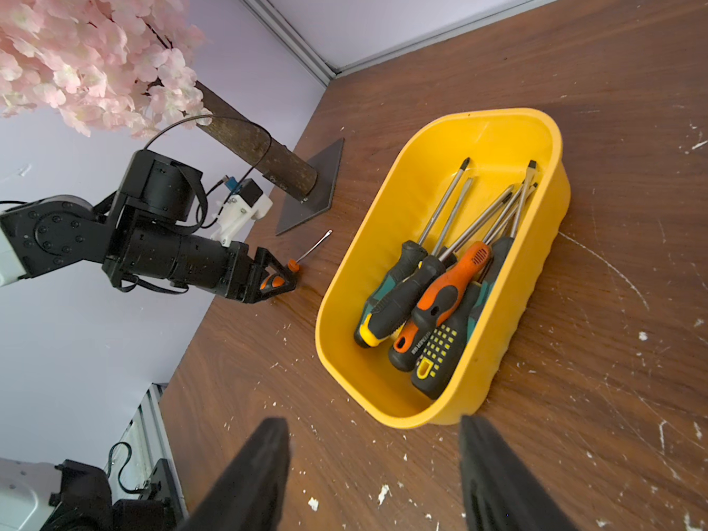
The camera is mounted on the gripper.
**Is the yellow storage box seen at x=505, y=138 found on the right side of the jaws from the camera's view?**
yes

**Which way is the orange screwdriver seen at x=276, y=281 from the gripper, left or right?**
left

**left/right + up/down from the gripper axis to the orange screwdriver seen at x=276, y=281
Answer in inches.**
4.7 to the left / 7.7 down

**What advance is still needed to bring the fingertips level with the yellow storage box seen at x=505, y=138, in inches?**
10.2

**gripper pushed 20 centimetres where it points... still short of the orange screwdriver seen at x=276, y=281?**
yes

